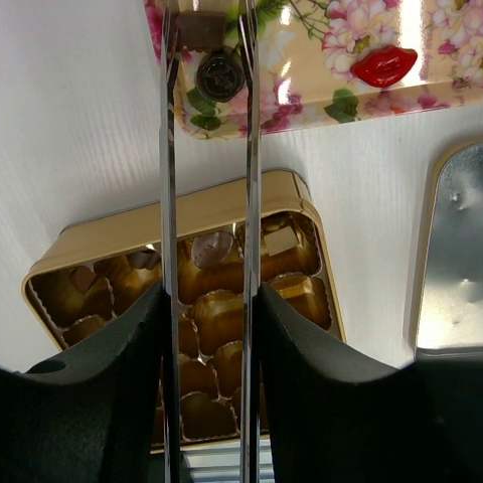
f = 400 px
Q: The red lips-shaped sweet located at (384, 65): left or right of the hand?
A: right
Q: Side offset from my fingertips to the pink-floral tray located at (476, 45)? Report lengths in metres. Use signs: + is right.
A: 0.140
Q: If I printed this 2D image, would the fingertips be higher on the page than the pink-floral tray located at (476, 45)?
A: no
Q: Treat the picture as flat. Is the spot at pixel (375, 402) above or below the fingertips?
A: below
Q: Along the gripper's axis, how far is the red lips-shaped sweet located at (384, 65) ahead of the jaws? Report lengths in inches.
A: 4.7
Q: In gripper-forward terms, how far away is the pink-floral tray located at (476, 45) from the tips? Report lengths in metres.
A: 0.129
